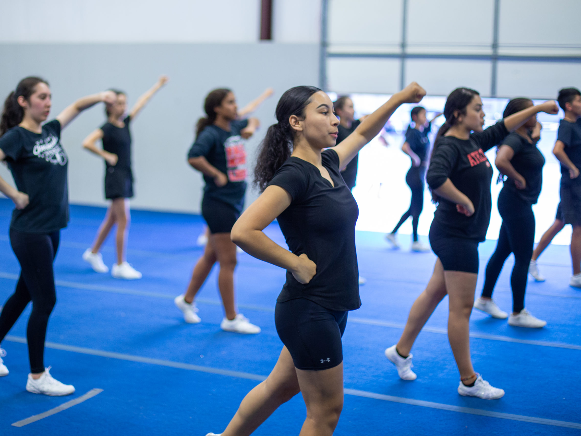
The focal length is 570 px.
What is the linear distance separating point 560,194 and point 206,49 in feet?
21.1

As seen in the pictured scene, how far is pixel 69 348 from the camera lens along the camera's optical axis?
3.71 metres

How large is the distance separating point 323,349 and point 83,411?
1.62m

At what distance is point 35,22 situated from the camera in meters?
10.8

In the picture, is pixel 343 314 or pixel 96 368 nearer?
pixel 343 314

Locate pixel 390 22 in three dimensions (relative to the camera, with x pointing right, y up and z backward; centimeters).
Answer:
(151, 296, -869)

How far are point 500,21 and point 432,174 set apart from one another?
20.4 feet

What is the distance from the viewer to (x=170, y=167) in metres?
10.0

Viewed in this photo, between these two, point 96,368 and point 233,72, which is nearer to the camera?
point 96,368

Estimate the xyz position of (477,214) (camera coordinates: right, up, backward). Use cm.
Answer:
(96, 2, -296)

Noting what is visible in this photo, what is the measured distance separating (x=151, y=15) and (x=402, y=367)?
859cm

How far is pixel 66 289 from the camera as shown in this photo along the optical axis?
5.12 meters

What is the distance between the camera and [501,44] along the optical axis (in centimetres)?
815

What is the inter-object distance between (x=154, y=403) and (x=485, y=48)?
7.21m

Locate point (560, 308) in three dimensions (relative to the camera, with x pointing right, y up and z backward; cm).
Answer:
(215, -72, -458)

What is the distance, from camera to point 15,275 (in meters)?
5.54

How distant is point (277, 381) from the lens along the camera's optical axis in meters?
2.03

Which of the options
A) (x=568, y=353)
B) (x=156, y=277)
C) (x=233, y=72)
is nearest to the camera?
(x=568, y=353)

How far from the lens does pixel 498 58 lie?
820 cm

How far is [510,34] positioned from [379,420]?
6.97m

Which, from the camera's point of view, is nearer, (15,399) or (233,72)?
(15,399)

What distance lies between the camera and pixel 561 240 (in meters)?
7.57

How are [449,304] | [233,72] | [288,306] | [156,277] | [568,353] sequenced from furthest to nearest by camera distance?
[233,72], [156,277], [568,353], [449,304], [288,306]
